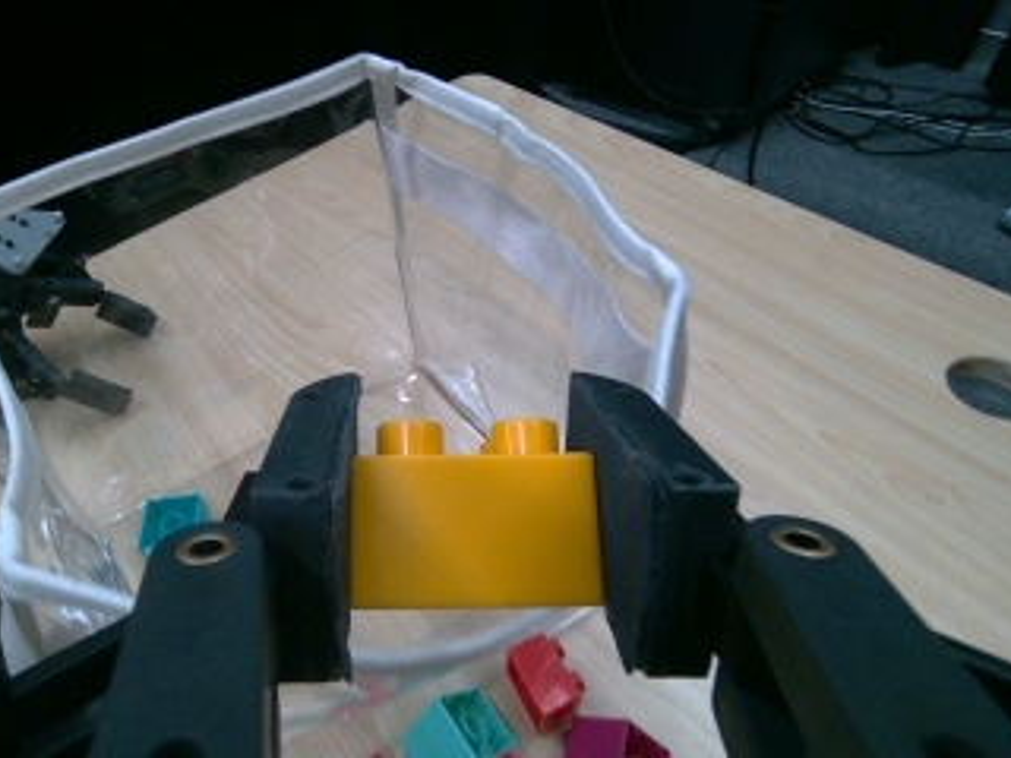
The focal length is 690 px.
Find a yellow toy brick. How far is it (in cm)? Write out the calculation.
Position in the image: (472, 525)
Opposite edges: (473, 457), (477, 609)
Size in the image = √((477 − 473)² + (609 − 457)²) = 152 px
Real size ≈ 1.9 cm
Distance = focal length × real size ÷ size in the image = 690 × 1.9 ÷ 152 = 8.6 cm
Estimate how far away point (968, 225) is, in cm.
142.8
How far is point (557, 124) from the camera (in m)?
0.646
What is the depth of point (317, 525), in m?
0.072
